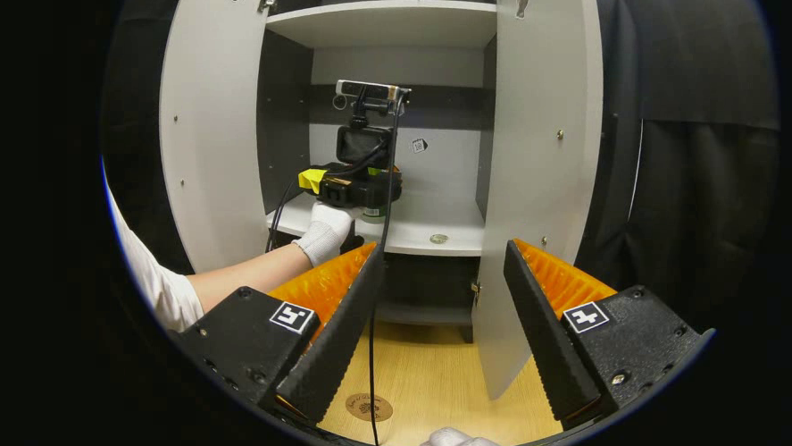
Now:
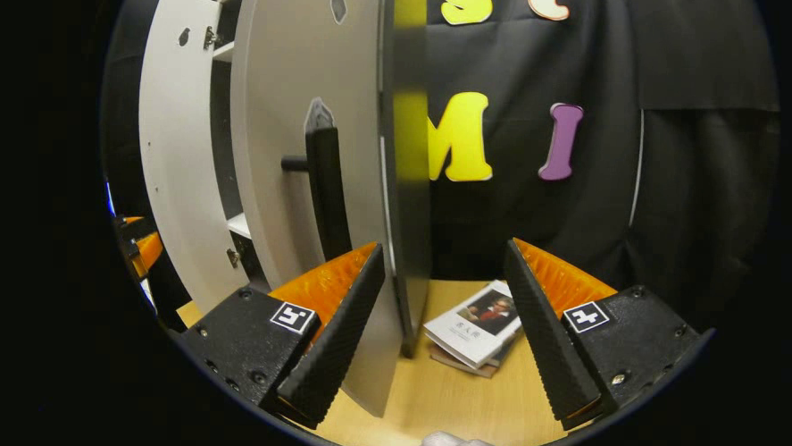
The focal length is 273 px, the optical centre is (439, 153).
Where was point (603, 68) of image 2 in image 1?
[612, 82]
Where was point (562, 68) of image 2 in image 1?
hidden
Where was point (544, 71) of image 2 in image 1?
hidden
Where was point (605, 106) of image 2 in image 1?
[613, 115]
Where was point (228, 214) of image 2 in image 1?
[267, 208]
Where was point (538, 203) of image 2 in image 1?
hidden
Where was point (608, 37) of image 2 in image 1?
[618, 56]
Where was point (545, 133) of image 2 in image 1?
hidden
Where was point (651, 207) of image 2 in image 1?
[647, 203]
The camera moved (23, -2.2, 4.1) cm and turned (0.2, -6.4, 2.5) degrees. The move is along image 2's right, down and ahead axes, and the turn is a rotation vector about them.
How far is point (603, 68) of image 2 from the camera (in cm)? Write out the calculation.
Match in image 1: (612, 82)
Lens distortion: too large to triangulate
Depth by eye ≈ 82.5 cm
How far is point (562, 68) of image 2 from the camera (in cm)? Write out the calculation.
Match in image 1: hidden, so can't triangulate
Depth by eye ≈ 83.9 cm
